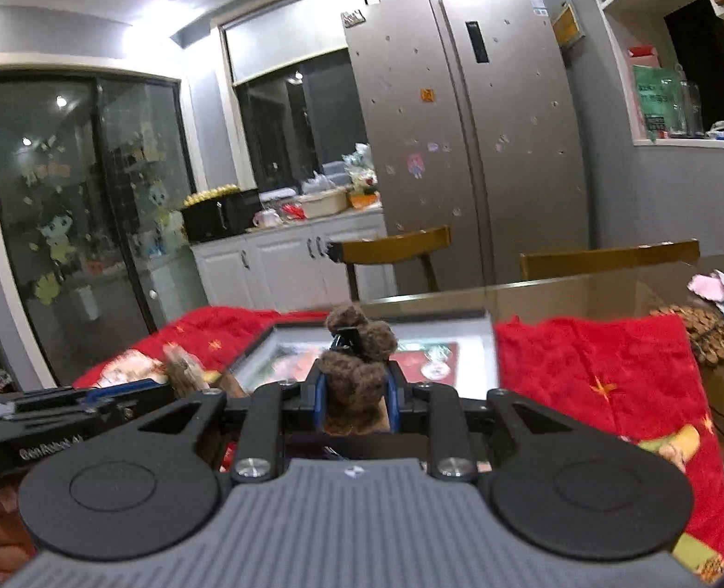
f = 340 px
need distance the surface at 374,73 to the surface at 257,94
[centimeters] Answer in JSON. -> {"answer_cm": 137}
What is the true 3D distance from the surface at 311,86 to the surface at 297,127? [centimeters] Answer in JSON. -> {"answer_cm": 32}
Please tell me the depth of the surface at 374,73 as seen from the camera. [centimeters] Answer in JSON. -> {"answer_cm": 126}
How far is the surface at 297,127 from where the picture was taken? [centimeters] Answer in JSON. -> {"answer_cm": 224}
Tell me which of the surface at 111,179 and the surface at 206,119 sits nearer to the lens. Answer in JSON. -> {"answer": "surface at 111,179"}
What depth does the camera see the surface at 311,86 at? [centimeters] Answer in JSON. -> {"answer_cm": 208}
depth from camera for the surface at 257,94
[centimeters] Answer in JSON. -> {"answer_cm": 219}
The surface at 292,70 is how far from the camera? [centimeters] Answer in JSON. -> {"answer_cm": 207}
